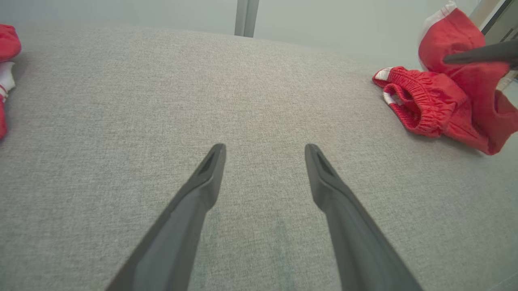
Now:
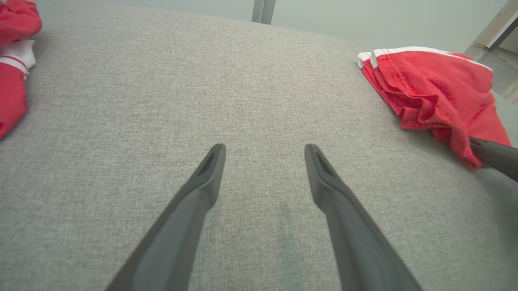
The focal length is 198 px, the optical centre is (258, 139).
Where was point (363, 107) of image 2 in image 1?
[335, 114]
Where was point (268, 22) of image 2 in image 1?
[251, 34]
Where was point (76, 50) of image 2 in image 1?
[55, 71]
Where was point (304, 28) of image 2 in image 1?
[286, 38]
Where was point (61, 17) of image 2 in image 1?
[41, 38]
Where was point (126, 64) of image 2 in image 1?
[104, 83]
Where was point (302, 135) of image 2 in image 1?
[275, 144]
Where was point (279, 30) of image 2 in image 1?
[257, 43]
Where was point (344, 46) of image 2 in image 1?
[320, 56]
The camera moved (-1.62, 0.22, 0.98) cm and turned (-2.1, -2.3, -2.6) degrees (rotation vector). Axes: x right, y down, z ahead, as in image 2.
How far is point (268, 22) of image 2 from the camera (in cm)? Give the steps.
Same point in image 1: (251, 34)
Lens distortion: small
With the camera's turn undone = (251, 34) rotated by (2.1, 2.3, 2.6) degrees = (264, 24)
Disparity in x = 264 - 268 = -4 px, too small to triangulate
Depth ≈ 68.3 cm
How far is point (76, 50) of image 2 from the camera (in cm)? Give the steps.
Same point in image 1: (55, 71)
Lens distortion: too large to triangulate
Depth ≈ 19.5 cm
